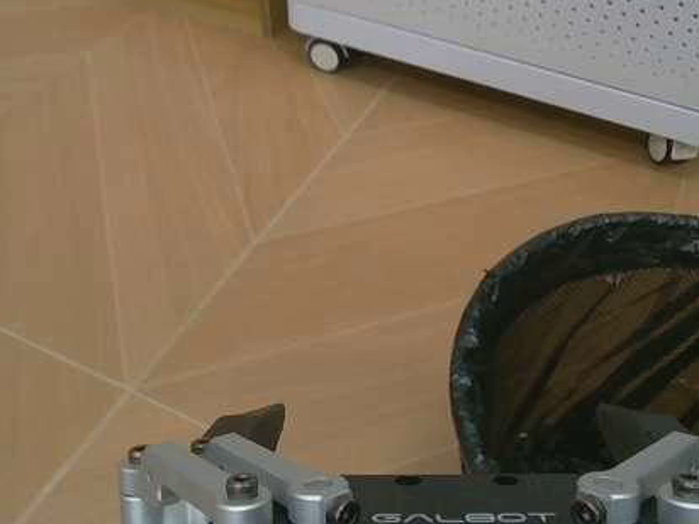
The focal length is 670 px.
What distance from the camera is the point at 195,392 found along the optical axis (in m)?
0.599

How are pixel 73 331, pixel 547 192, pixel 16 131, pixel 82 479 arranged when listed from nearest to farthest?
1. pixel 82 479
2. pixel 73 331
3. pixel 547 192
4. pixel 16 131

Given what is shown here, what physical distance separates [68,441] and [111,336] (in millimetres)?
106

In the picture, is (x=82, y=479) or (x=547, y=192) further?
(x=547, y=192)

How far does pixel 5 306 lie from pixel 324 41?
19.59 inches

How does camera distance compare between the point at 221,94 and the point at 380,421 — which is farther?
the point at 221,94

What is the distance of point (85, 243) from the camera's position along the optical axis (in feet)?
2.356

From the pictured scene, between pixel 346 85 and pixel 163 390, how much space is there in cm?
48.8

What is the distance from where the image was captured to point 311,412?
1.917ft

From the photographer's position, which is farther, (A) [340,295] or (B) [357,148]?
(B) [357,148]

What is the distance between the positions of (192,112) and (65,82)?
0.608 feet

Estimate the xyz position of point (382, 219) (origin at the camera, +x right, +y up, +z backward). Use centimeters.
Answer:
(3.7, 4.6, -73.9)

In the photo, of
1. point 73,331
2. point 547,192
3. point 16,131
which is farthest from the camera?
point 16,131

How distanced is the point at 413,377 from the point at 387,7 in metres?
0.454

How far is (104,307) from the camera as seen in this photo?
662 mm

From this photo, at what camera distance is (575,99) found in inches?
29.98

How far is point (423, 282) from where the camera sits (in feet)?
2.229

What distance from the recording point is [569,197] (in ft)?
2.497

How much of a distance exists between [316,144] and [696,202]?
45.8 cm

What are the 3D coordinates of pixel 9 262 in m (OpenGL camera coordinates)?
(-0.340, 0.000, -0.701)

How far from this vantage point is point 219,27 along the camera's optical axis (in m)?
0.996

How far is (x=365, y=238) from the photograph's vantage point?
0.719m

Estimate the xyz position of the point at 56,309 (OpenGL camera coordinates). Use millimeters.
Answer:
(-277, -46, -661)
